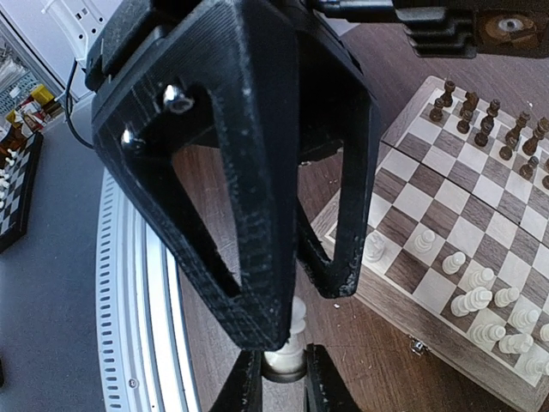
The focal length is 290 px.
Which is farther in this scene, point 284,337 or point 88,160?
point 88,160

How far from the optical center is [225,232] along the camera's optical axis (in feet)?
1.029

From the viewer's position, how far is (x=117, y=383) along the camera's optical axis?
0.827 ft

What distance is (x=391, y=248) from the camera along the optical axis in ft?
0.791

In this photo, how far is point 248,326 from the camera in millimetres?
66

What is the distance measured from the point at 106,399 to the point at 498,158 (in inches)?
20.40

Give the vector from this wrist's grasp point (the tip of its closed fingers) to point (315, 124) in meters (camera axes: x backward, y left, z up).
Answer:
(-0.024, -0.013, 0.087)

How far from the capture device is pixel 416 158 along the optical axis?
274 millimetres

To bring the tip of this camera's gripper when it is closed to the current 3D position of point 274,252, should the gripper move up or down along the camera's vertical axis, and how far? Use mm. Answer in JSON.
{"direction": "up", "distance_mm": 45}

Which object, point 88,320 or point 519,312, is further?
point 88,320

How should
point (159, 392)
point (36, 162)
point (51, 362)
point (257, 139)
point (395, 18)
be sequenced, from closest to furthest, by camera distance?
point (257, 139) < point (395, 18) < point (159, 392) < point (51, 362) < point (36, 162)

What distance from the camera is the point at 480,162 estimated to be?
0.835 feet

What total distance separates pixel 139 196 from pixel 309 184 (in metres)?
0.255

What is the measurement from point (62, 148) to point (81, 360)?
42.6 cm

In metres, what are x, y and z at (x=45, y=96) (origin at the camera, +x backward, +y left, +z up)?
(-0.543, 0.595, 0.273)

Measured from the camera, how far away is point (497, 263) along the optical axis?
0.208 meters

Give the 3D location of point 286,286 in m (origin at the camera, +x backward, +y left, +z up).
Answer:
(-0.062, -0.002, -0.018)

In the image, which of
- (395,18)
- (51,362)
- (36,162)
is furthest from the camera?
(36,162)

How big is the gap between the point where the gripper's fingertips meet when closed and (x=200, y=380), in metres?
0.208

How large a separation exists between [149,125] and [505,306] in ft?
0.932

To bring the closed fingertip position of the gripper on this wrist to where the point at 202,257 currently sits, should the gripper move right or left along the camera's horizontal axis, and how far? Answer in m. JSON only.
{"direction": "left", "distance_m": 0.021}

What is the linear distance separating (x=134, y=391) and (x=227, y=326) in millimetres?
286

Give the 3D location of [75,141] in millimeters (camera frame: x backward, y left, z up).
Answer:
(-479, 410, 125)

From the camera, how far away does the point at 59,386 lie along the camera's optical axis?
25.8 cm

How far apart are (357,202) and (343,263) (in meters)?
0.023

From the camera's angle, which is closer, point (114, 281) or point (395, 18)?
point (395, 18)

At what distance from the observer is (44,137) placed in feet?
1.765
